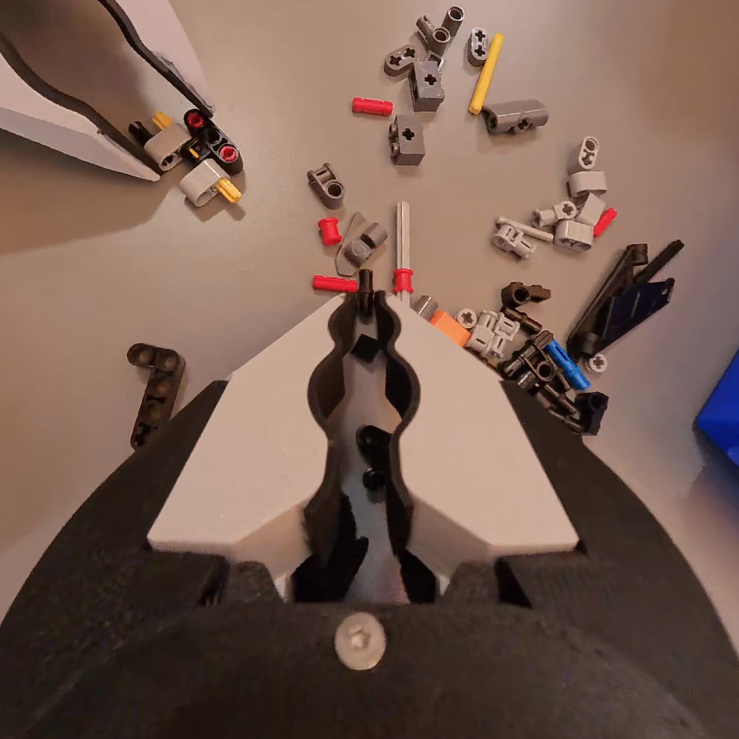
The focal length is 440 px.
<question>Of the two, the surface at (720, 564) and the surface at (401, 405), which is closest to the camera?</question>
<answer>surface at (401, 405)</answer>
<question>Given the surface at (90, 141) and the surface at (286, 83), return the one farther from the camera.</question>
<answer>surface at (286, 83)</answer>
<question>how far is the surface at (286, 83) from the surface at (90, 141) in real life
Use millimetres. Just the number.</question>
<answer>75</answer>
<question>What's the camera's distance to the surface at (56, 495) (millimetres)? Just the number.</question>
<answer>131</answer>
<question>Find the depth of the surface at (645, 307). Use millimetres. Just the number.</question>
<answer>174</answer>
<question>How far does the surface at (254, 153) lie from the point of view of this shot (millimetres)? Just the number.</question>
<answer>153</answer>
